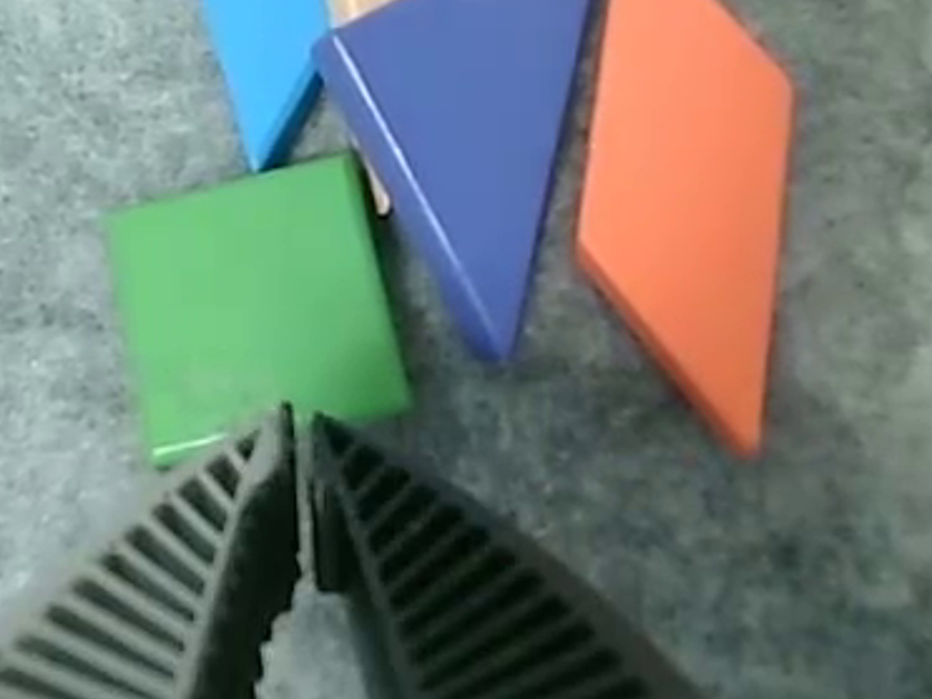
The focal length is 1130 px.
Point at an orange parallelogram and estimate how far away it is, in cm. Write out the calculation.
Pixel: (689, 169)
Edge pixels: (584, 171), (784, 192)
Size in pixels = sqrt((784 - 584)^2 + (192 - 171)^2) = 201 px
Actual size: about 2.5 cm
Distance from the camera = focal length * actual size / size in pixels = 1130 * 2.5 / 201 = 14.1 cm
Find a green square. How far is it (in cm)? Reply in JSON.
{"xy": [257, 308], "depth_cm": 14.1}
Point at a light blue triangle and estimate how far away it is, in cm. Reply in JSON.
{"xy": [260, 18], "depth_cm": 15.7}
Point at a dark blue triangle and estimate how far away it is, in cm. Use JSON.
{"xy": [478, 121], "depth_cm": 14.3}
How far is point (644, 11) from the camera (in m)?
0.15
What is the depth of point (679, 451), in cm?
14.7
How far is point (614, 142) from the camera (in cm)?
14.6
